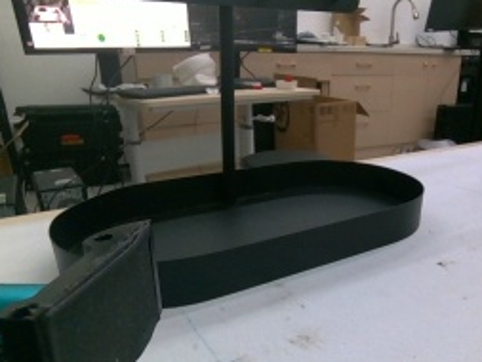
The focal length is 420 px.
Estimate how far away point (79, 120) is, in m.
2.387
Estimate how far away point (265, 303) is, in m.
0.242
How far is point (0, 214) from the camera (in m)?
1.248
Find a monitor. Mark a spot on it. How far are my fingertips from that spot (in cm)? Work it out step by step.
Where the fingertips would meet: at (338, 246), depth: about 11.4 cm
Monitor: at (75, 23), depth: about 140.9 cm
Ahead = object depth - fingertip depth = 140.9 - 11.4 = 129.5 cm
Right of the fingertips: about -79.3 cm
Down from the fingertips: about -67.9 cm
Total distance = sqrt(ahead^2 + right^2 + down^2) = sqrt(129.5^2 + (-79.3)^2 + (-67.9)^2) = 166.3 cm
